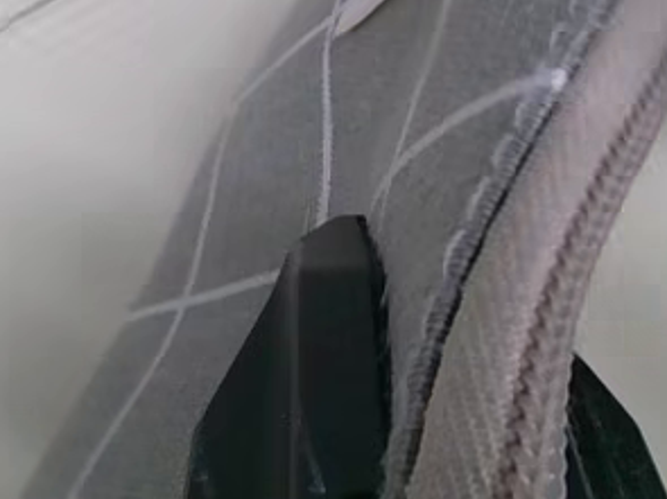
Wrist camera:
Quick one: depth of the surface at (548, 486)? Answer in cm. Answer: 6.1
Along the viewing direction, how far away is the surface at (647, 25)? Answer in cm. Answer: 7.3
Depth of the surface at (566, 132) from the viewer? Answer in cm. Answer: 6.8
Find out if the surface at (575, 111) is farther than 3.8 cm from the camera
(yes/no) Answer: Yes.
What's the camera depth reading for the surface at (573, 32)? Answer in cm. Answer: 7.4
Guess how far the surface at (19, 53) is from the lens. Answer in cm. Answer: 23.6
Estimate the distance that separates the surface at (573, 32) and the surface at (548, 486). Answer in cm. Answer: 3.6
